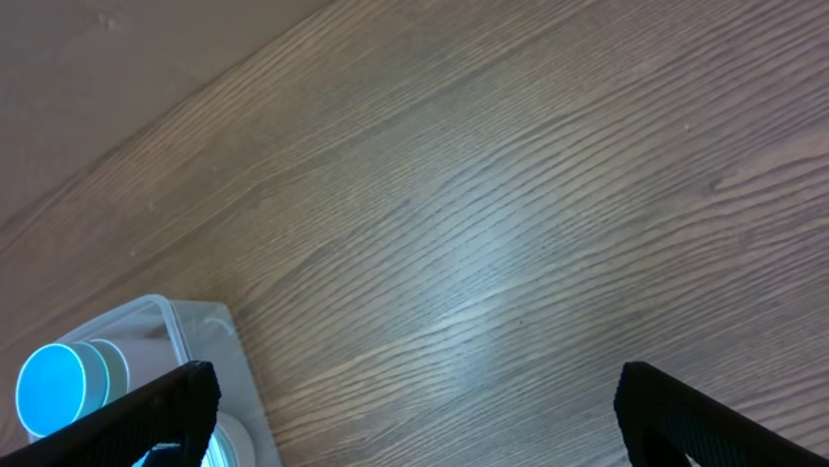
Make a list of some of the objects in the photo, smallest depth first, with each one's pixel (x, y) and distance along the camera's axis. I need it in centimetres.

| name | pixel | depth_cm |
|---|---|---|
| white cup | [232, 437] | 39.2 |
| white cup | [132, 363] | 40.0 |
| clear plastic bin | [200, 331] | 40.4 |

